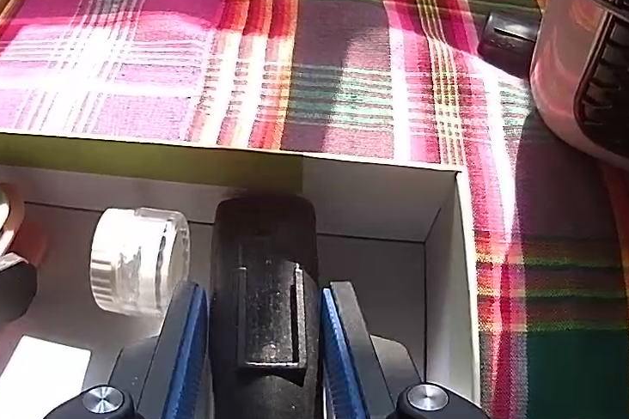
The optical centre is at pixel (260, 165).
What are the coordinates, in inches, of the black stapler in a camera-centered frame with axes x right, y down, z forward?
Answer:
[0.1, 1.3, 4.3]
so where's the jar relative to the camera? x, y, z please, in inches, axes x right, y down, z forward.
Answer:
[-1.0, 0.8, 4.5]
